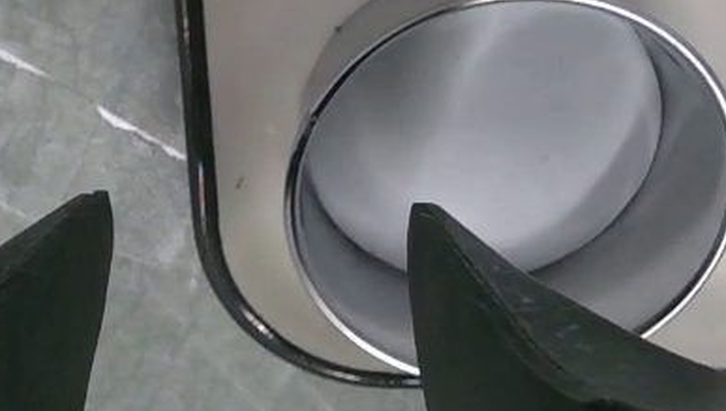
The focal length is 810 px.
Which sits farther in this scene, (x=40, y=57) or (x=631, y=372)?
(x=40, y=57)

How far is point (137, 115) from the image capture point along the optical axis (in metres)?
0.181

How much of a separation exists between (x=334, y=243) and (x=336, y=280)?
0.45 inches

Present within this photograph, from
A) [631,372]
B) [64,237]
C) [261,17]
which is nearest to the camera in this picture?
[631,372]

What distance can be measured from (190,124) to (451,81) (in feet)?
0.192

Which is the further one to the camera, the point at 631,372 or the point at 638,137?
the point at 638,137

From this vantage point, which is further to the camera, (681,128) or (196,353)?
(196,353)

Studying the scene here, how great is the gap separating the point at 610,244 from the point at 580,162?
0.066 feet

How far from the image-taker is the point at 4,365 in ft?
0.292

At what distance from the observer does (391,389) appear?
22.2cm

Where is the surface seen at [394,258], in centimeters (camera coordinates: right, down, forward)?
(0.7, 1.2, 19.5)

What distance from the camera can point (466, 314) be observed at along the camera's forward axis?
0.097 m

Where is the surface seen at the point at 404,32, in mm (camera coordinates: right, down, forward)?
(8, -35, 164)

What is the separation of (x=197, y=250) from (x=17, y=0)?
0.230ft

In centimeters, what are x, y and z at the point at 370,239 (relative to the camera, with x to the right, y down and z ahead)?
(0.1, 0.7, 19.2)

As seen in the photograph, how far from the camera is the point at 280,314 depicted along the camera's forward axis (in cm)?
19.4

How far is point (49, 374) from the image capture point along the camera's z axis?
4.18 inches

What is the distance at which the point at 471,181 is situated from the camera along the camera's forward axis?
187mm

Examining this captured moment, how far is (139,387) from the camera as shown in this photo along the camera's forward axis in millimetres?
220

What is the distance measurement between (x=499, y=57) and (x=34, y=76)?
0.103 meters

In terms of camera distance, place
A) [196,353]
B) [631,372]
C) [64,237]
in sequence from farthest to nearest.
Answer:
[196,353]
[64,237]
[631,372]

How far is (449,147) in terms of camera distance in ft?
0.600

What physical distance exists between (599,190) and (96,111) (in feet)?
0.381
